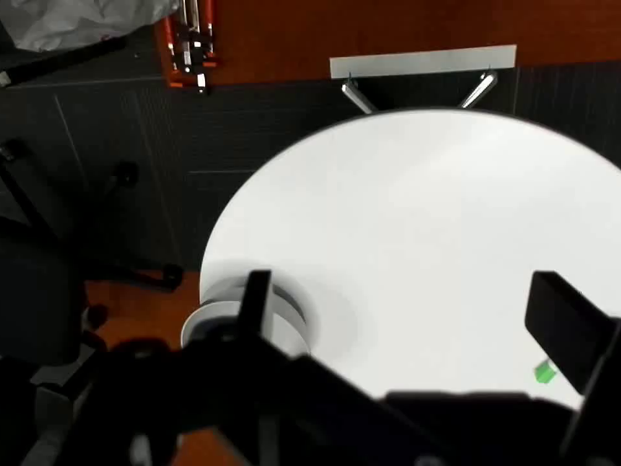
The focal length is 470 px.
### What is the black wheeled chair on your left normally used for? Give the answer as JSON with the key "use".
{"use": "sitting"}

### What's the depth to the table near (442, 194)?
0.52 metres

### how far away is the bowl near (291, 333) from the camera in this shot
0.57 metres

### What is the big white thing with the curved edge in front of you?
It is a table with a rounded white top.

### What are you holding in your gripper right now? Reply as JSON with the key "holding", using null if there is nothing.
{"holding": null}

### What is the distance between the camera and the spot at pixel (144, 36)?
1.27 metres

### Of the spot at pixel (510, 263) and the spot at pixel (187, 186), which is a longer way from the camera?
the spot at pixel (187, 186)

